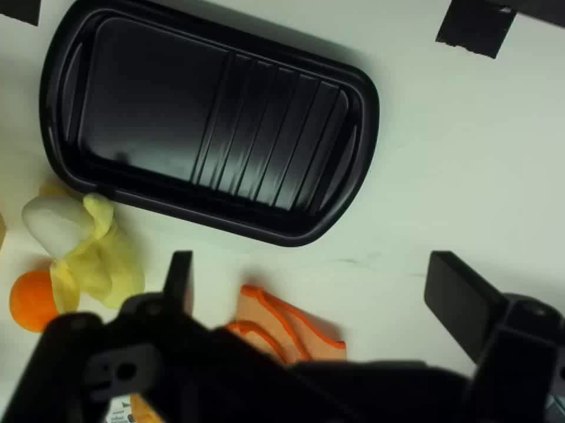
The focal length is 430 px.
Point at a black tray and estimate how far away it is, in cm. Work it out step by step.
Pixel: (150, 100)
Endpoints: (41, 76), (370, 165)
Size in the image = sqrt((370 - 41)**2 + (165 - 76)**2) = 341 px
Actual size ~ 26.2 cm
Distance from the camera = focal length * actual size / size in the image = 430 * 26.2 / 341 = 33.0 cm
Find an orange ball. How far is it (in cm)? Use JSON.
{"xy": [30, 302], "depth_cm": 38.4}
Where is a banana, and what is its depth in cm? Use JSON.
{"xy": [103, 268], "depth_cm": 35.0}
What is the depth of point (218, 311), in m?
0.433
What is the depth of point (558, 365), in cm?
11.2
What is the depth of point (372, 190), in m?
0.378
